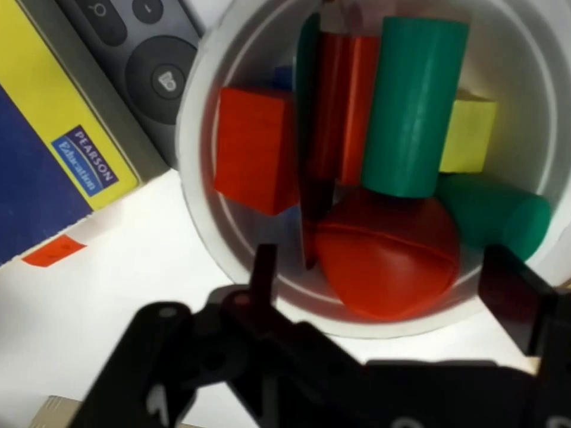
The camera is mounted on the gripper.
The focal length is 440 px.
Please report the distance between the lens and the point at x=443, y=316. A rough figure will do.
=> 0.18 m
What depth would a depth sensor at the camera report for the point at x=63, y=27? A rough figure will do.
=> 0.18 m
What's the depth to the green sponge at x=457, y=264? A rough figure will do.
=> I can't see the green sponge here.
